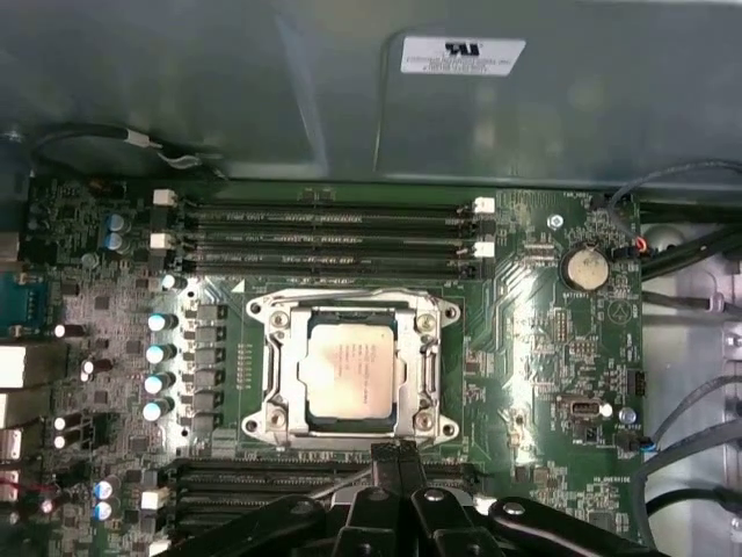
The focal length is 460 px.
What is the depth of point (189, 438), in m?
0.22
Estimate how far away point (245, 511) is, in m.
0.21
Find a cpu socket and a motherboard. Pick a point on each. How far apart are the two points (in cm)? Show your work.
Cpu socket: at (351, 356), depth ≈ 21.3 cm
Motherboard: at (215, 345), depth ≈ 21.9 cm
Difference in the image plane ≈ 6.6 cm
Depth difference = 21.9 − 21.3 = 0.6 cm
Total distance = √(difference in the image plane² + depth difference²) = √(6.6² + 0.6²) = 6.6 cm
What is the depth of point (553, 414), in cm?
22.2
